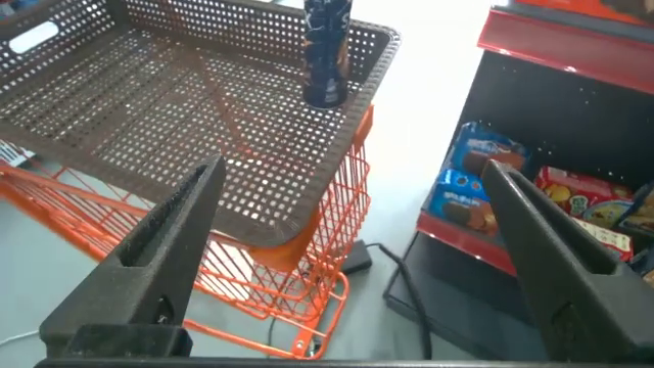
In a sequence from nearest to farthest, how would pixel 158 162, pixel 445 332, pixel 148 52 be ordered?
pixel 158 162 < pixel 148 52 < pixel 445 332

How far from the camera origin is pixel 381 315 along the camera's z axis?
104.7cm

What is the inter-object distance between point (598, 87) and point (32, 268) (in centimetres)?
179.3

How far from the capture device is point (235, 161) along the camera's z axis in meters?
0.403

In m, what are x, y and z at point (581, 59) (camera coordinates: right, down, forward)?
(0.261, -0.132, 0.345)

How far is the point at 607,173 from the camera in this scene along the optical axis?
621 mm

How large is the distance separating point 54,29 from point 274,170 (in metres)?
0.433

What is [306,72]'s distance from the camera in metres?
0.409

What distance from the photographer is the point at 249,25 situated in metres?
0.508

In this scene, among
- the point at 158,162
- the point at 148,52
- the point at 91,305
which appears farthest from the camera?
the point at 148,52

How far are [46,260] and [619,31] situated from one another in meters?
1.725

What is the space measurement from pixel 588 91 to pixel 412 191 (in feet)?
2.607

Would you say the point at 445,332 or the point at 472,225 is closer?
the point at 472,225

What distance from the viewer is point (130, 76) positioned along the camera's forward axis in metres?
0.510

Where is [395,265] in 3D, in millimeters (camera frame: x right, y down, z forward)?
(229, 264, 1145)

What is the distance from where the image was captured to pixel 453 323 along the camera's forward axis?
95.8 centimetres

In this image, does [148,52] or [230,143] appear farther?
[148,52]

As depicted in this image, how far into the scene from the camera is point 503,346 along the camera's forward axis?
91.8cm

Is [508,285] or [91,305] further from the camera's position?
[508,285]

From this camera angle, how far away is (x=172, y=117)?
0.455 metres

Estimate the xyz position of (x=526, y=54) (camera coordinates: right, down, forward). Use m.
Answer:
(0.215, -0.145, 0.364)

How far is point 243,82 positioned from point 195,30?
14.5cm

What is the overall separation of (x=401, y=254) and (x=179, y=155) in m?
0.926
